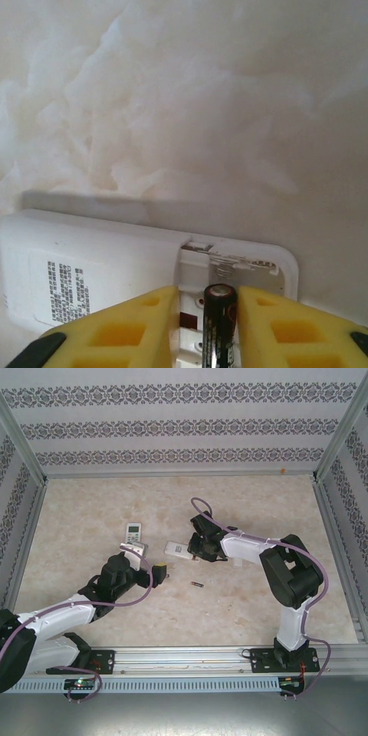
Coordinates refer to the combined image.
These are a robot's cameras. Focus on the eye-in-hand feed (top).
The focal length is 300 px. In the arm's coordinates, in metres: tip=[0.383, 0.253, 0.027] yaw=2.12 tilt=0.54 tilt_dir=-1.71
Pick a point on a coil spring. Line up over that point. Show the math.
Coil spring: pixel (225, 266)
Going straight down, the gripper lands at: (208, 301)
Error right in the image ≈ 0.004 m
Error up in the image ≈ 0.010 m
Image right, in the arm's axes = (cos(yaw), sin(yaw)) = (cos(2.12), sin(2.12)) = (-0.522, 0.853)
Image up, in the arm's axes = (-sin(yaw), cos(yaw)) = (-0.853, -0.522)
Move = error right × image right + error up × image up = 0.004 × (-0.522, 0.853) + 0.010 × (-0.853, -0.522) = (-0.011, -0.002) m
Target = tip + move = (0.383, 0.253) + (-0.011, -0.002) = (0.372, 0.251) m
Length of the move = √((-0.011)² + (-0.002)²) = 0.011 m
Already lined up (within 0.02 m)? 0.011 < 0.02, so yes
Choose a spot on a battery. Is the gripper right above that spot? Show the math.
Battery: pixel (220, 303)
Going straight down, the gripper lands at: (208, 301)
Error right in the image ≈ 0.005 m
Error up in the image ≈ 0.003 m
Image right, in the arm's axes = (cos(yaw), sin(yaw)) = (cos(2.12), sin(2.12)) = (-0.522, 0.853)
Image up, in the arm's axes = (-sin(yaw), cos(yaw)) = (-0.853, -0.522)
Move = error right × image right + error up × image up = 0.005 × (-0.522, 0.853) + 0.003 × (-0.853, -0.522) = (-0.005, 0.003) m
Target = tip + move = (0.383, 0.253) + (-0.005, 0.003) = (0.378, 0.256) m
Length of the move = √((-0.005)² + 0.003²) = 0.006 m
Lined up (within 0.02 m)? 0.006 < 0.02, so yes
